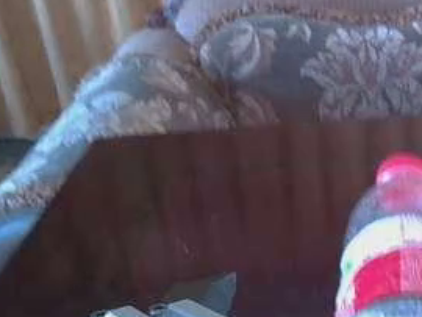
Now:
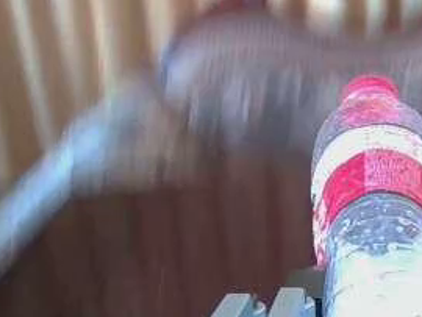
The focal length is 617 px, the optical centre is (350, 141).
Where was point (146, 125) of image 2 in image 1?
[155, 69]
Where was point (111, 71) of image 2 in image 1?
[118, 11]
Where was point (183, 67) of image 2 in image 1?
[193, 9]
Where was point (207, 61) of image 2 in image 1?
[214, 3]
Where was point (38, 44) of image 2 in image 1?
out of view
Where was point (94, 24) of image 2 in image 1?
out of view
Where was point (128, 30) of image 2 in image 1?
out of view
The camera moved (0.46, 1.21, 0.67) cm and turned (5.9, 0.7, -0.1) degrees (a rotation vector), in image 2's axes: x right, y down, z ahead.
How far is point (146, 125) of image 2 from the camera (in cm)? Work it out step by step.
In image 1: (155, 69)
Lens distortion: small
Without the rotation = (155, 69) rotated by (-5.9, -0.7, 0.1) degrees = (148, 132)
Parallax in y = 132 - 125 = 7 px, too small to triangulate
Depth ≈ 125.5 cm
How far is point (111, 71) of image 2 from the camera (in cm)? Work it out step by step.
In image 1: (118, 11)
Lens distortion: small
Without the rotation = (118, 11) rotated by (-5.9, -0.7, 0.1) degrees = (113, 75)
Parallax in y = 75 - 71 = 4 px, too small to triangulate
Depth ≈ 217.8 cm
